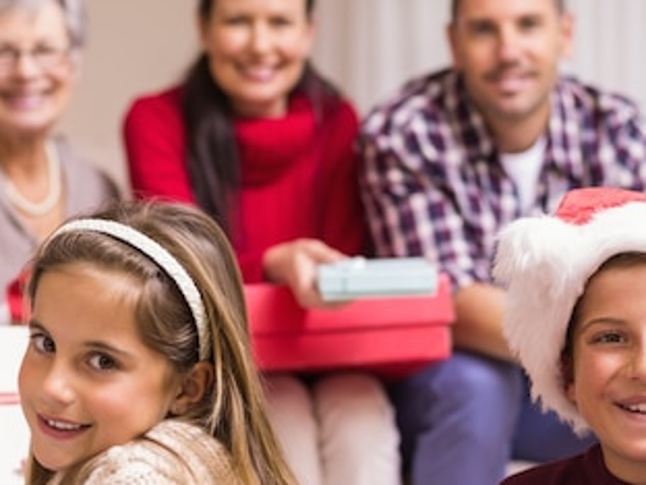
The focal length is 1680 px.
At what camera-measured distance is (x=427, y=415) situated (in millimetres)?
2607

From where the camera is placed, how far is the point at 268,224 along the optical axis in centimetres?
290

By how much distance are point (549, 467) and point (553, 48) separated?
1383 millimetres

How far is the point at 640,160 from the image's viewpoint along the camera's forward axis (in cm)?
287

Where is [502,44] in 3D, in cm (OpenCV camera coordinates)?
(30, -33, 281)

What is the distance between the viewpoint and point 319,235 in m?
2.93

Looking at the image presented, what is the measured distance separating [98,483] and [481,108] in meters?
1.60

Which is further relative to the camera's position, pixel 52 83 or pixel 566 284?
pixel 52 83

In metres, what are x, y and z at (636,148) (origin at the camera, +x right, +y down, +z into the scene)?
(0.53, -0.16, 2.87)

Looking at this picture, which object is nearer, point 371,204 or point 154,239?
point 154,239

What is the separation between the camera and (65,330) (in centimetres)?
147

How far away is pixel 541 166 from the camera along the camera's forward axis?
2.86m

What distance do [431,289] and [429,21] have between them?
2.89 metres

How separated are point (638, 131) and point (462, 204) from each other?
0.34 m

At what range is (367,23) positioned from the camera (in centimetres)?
539

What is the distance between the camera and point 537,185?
9.37 ft

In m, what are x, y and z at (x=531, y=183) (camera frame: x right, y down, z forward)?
(0.35, -0.10, 2.86)

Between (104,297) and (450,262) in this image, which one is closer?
(104,297)

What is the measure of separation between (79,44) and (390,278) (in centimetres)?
76

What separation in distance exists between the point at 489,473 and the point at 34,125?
0.92m

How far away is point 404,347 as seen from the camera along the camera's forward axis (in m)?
2.52
